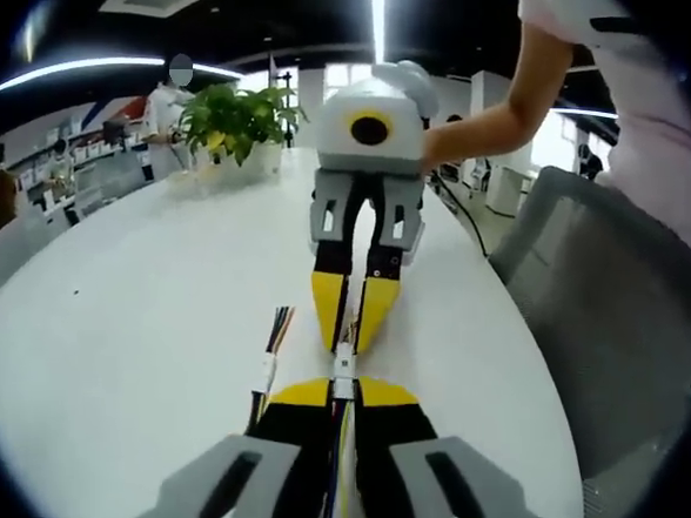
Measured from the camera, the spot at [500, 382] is 15.2 cm away.
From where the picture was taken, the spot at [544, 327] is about 21.7 cm away.
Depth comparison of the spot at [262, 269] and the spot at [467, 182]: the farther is the spot at [467, 182].
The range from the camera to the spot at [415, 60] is 368.0 cm.
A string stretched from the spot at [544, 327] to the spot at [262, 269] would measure 34.9 cm.
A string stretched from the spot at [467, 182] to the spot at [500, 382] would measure 454.3 cm.
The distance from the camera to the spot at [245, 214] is 45.0 cm.
